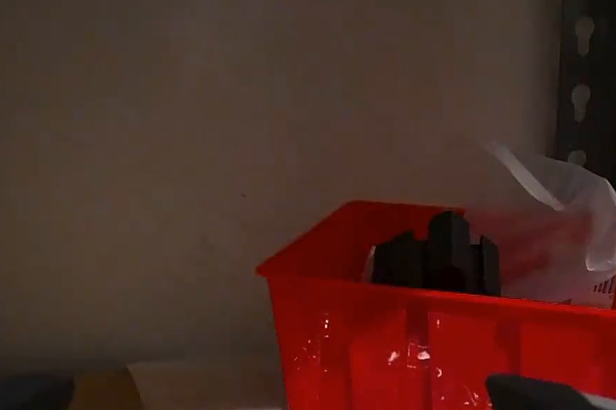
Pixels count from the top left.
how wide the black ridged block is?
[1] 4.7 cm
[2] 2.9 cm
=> [2] 2.9 cm
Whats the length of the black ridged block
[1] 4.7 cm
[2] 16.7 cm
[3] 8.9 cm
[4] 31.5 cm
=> [1] 4.7 cm
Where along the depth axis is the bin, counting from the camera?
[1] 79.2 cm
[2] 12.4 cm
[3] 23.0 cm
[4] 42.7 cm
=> [3] 23.0 cm
